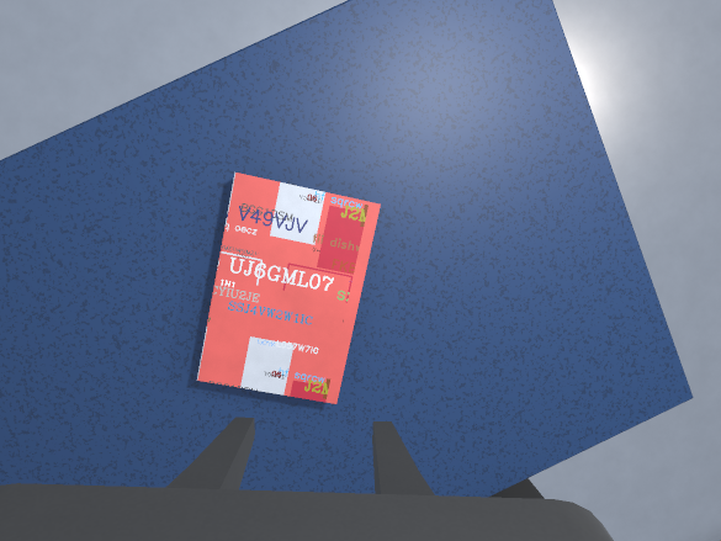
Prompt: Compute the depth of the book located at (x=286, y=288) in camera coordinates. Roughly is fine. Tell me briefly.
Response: The book located at (x=286, y=288) is at a depth of 442 mm.

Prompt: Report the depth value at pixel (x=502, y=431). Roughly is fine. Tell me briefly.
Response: Pixel (x=502, y=431) is at a depth of 517 mm.

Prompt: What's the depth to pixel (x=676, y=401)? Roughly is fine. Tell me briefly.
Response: From the lens, pixel (x=676, y=401) is about 535 mm away.

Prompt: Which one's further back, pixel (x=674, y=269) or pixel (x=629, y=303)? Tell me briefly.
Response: Between pixel (x=674, y=269) and pixel (x=629, y=303), the one lying at greater depth is pixel (x=674, y=269).

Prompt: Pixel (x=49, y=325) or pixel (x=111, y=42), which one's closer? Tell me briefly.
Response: In the depth comparison of pixel (x=111, y=42) and pixel (x=49, y=325), the closer one is pixel (x=49, y=325).

